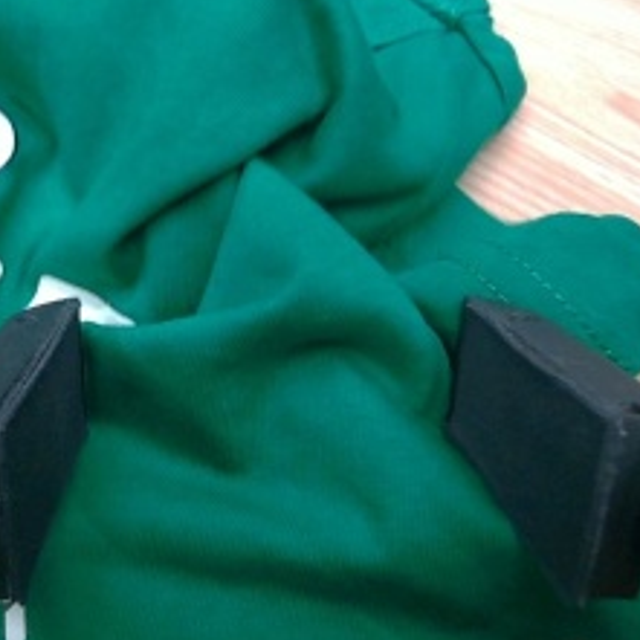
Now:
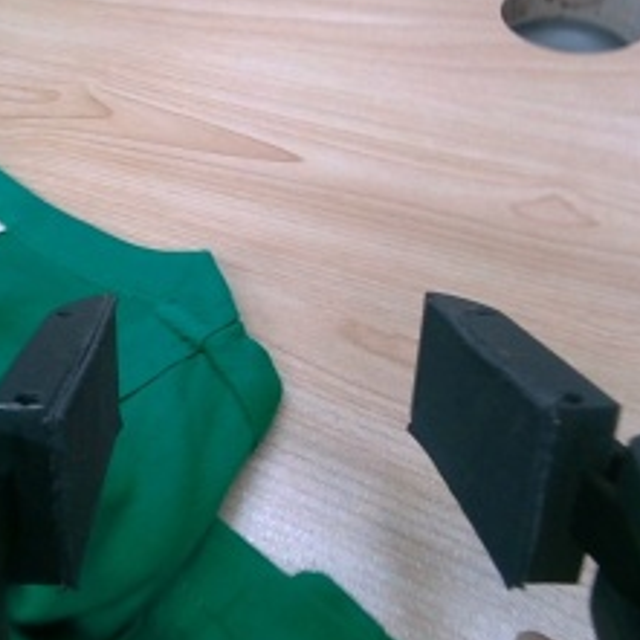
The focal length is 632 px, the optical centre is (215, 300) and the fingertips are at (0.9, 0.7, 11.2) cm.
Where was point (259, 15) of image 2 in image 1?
out of view
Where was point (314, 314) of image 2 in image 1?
[580, 81]
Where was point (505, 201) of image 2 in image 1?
out of view
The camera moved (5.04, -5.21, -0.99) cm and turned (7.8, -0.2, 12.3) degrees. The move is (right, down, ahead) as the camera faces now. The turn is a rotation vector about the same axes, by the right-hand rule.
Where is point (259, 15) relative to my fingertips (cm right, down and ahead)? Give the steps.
Match in image 1: out of view, so can't triangulate
Depth by eye ≈ 24.6 cm
Right of the camera = (x - centre x) × depth / focal length = (259 - 215) × 24.6 / 632 = 1.7 cm
Down from the camera = (y - centre y) × depth / focal length = (15 - 300) × 24.6 / 632 = -11.1 cm
From the fingertips = (right, down, depth) - fingertips = (1.7, -11.1, 24.6) - (0.9, 0.7, 11.2) = (0.8, -11.8, 13.4) cm
Would closing now pinch that exact spot? no
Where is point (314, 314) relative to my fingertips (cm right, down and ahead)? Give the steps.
Match in image 1: (580, 81)
Lens distortion: small
Without the rotation = (580, 81) rotated by (-7.8, 0.2, -12.3) degrees = (523, 104)
Parallax in y = 104 - 314 = -210 px
Pixels from centre = 104 - 300 = -196 px
Depth = (focal length × move down - pixels from centre × move ahead) / parallax = (632 × (-5.21) - (-196) × (-0.99)) / (-210) = (-3292.72 - 194.04) / (-210) = -3486.76 / (-210) = 16.6 cm
Right of the camera = (x - centre x) × depth / focal length = (314 - 215) × 16.6 / 632 = 2.6 cm
Down from the camera = (y - centre y) × depth / focal length = (314 - 300) × 16.6 / 632 = 0.4 cm
From the fingertips = (right, down, depth) - fingertips = (2.6, 0.4, 16.6) - (0.9, 0.7, 11.2) = (1.7, -0.3, 5.4) cm
Would closing now pinch that exact spot? no
